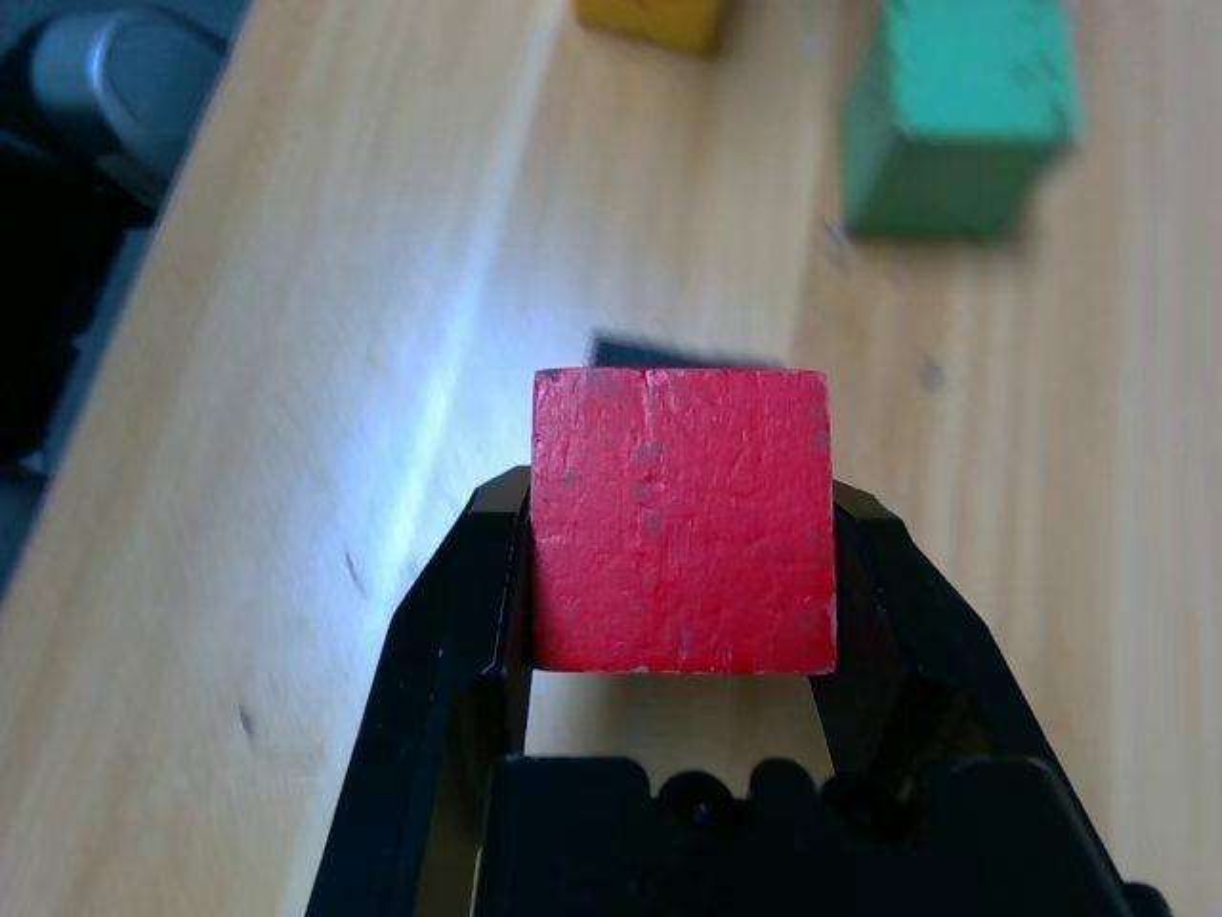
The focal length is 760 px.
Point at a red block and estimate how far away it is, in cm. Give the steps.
Location: (684, 522)
Endpoints: (529, 521), (833, 521)
Apparent size = 833 - 529 = 304 px
Actual size ≈ 4.2 cm
Distance = focal length · actual size / apparent size = 760 · 4.2 / 304 = 10.5 cm
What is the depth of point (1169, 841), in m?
0.15
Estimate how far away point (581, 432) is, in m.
0.11
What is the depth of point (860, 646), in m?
0.10
